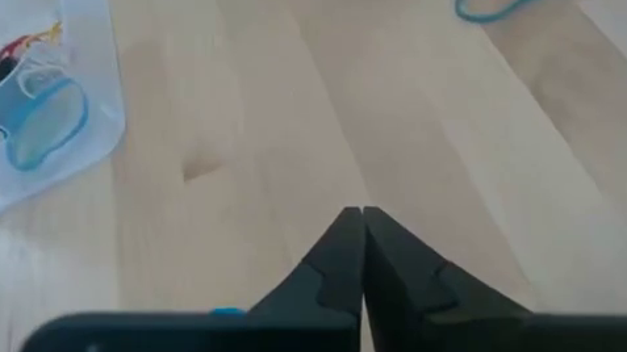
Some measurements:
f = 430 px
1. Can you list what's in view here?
Wooden surface, black gripper, pale container with small items, blue loops
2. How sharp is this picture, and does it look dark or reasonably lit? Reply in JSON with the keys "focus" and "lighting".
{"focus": "somewhat soft", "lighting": "reasonably lit"}
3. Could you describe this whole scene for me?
A black gripper reaches in from the bottom edge over a light wooden surface. A pale container at the left holds a few small items, including a blue loop and something red and yellow. Another blue, cord-like piece lies at the top right, and most of the surface between them is bare.
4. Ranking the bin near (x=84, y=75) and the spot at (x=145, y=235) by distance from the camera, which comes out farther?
The bin near (x=84, y=75)
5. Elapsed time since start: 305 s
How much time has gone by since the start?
305 s
